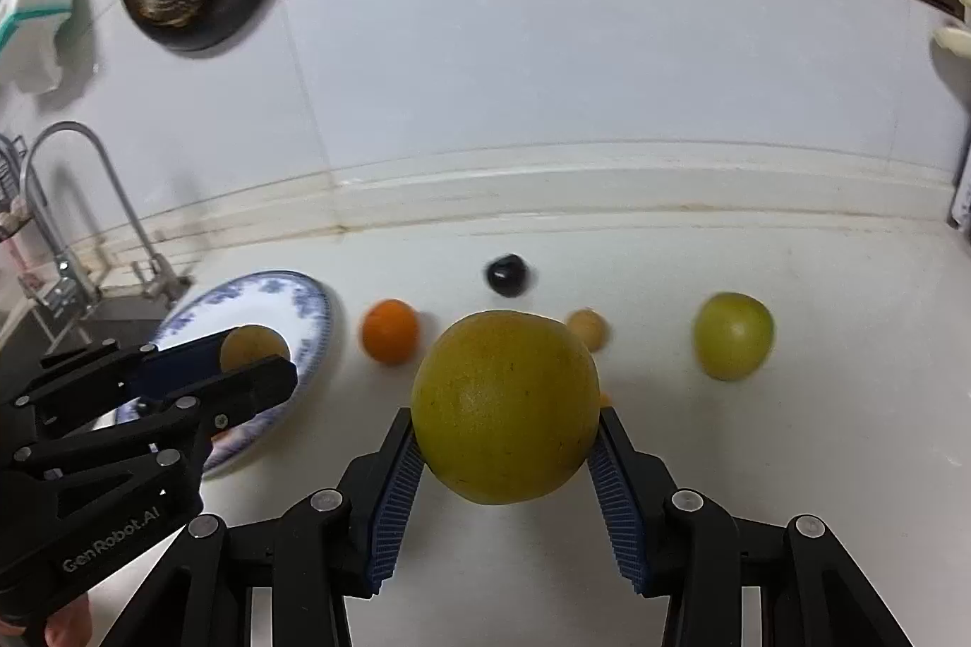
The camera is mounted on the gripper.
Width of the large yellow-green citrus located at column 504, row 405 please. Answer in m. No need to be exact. 0.05 m
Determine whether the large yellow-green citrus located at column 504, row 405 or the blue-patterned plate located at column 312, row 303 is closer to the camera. the large yellow-green citrus
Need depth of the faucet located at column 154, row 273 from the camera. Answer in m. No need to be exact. 0.38 m
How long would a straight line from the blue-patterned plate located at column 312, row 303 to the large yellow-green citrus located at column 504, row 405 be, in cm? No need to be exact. 27 cm
